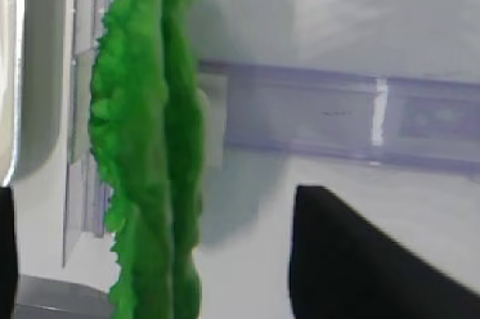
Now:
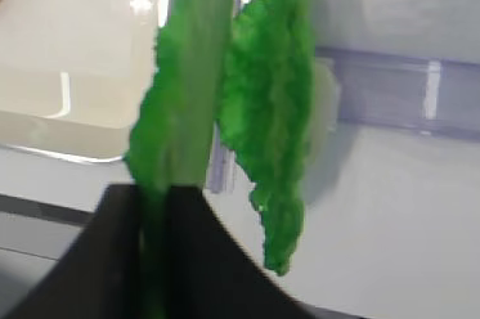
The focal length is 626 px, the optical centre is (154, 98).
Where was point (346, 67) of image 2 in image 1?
[253, 85]
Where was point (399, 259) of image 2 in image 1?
hidden
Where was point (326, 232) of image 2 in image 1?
[235, 278]
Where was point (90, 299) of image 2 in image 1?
on the gripper
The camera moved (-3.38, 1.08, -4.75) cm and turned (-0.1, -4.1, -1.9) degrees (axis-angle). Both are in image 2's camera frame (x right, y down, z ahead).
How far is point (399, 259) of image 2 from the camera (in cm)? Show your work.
Match in image 1: hidden, so can't triangulate
Depth by eye: about 30.0 cm
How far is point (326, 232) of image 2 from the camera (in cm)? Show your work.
Match in image 1: (235, 278)
Lens distortion: small
Without the rotation = (235, 278) rotated by (0.1, 4.1, 1.9) degrees = (275, 282)
Shift in x = 275 - 326 = -51 px
Pixels from centre = 275 - 154 = 121 px
Depth = (focal length * move right - pixels from centre * move ahead) / shift = (626 * (-3.38) - 121 * (-4.75)) / (-51) = (-2115.88 - (-574.75)) / (-51) = -1541.13 / (-51) = 30.2 cm
